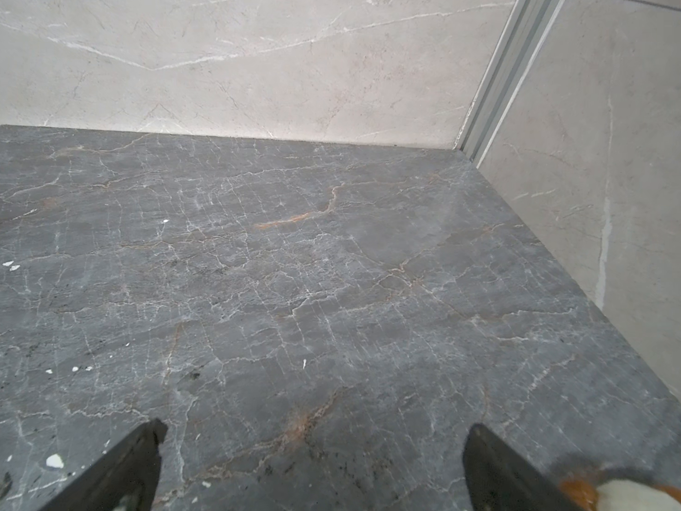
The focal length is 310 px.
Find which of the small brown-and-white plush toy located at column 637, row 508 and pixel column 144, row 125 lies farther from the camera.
pixel column 144, row 125
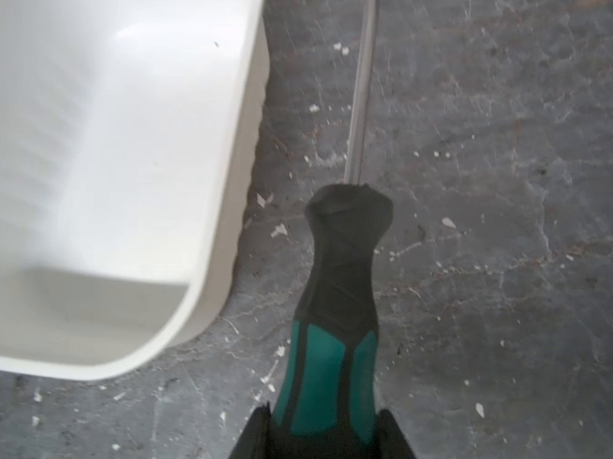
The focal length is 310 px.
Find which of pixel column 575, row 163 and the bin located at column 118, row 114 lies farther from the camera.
bin located at column 118, row 114
